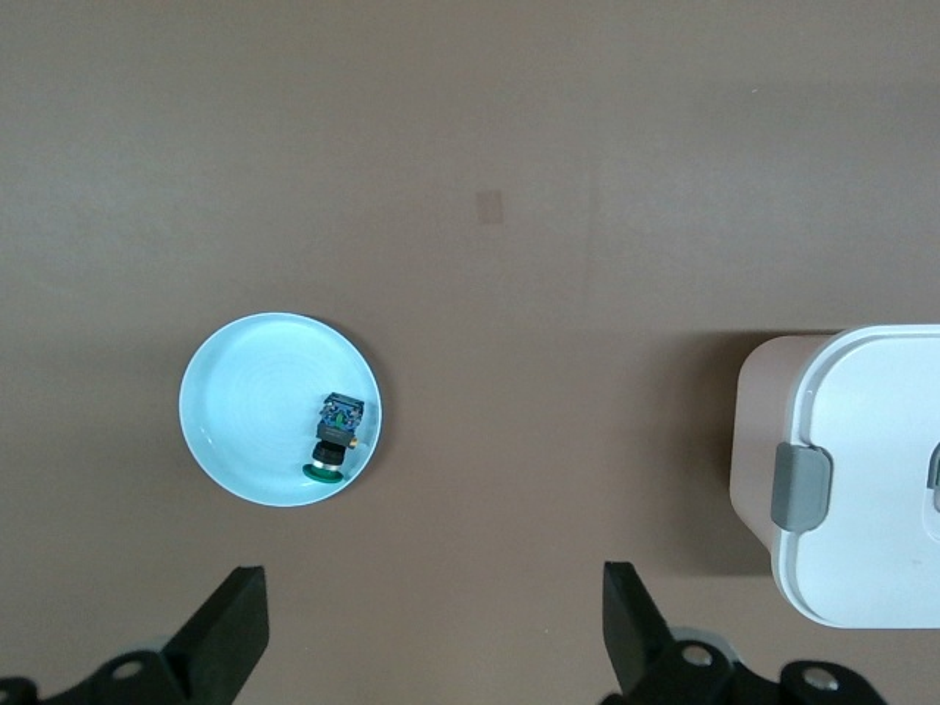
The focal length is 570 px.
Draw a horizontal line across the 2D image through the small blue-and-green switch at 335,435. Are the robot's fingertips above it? No.
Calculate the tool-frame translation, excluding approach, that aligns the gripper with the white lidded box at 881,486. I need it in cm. It's 30.5 centimeters to the right and 5.2 centimeters down in the gripper's frame.
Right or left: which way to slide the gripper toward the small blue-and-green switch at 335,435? My answer: left.
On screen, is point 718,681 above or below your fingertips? Point 718,681 appears below the fingertips in the camera image.
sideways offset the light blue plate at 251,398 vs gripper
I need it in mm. 202 millimeters to the left.
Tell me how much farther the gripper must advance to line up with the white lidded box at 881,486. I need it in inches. Around 9.5 inches forward.
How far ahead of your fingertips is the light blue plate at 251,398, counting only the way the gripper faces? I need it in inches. Close to 14.7 inches.
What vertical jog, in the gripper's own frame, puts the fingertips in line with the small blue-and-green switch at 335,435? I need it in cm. Move 3.8 centimeters down.
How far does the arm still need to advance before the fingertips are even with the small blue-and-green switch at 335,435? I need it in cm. Estimated 35.1 centimeters.
